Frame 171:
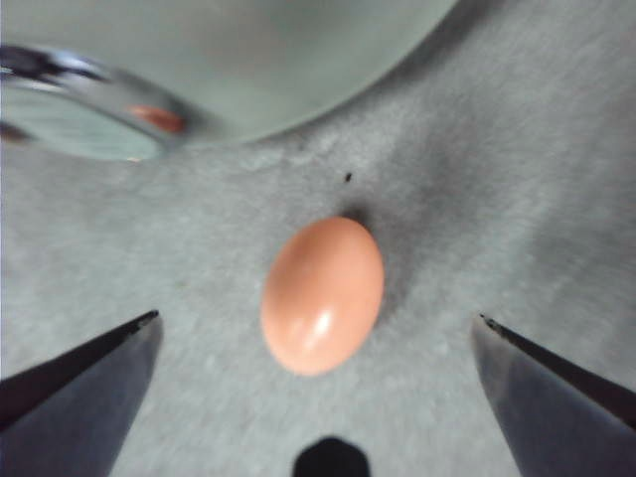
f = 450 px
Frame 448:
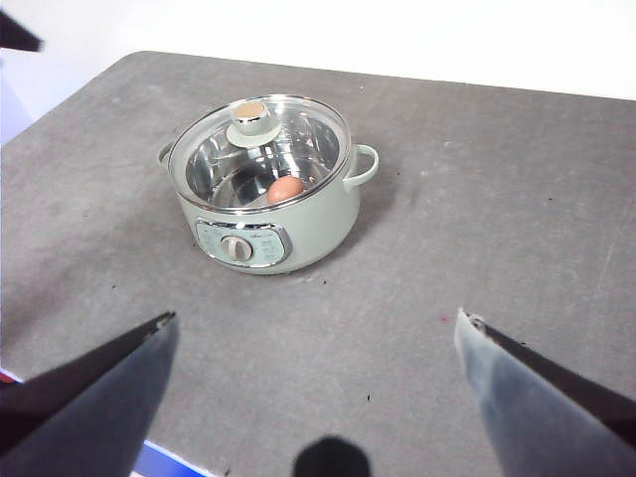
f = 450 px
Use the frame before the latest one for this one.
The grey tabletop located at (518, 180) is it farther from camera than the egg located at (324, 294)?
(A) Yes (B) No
A

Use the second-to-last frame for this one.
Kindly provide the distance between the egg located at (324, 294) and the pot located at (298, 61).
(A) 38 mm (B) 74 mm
B

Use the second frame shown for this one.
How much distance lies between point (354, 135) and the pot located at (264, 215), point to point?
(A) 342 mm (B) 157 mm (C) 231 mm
A

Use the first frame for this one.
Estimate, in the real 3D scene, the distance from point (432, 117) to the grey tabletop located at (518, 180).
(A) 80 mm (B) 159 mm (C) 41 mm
C

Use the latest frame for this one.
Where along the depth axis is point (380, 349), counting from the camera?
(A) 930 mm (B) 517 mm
B

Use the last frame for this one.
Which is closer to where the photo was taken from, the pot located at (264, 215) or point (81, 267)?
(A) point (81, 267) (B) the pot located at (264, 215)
B

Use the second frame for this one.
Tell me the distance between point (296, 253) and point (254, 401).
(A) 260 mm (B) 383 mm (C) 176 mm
C

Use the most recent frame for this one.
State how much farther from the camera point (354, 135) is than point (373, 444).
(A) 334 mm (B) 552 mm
A

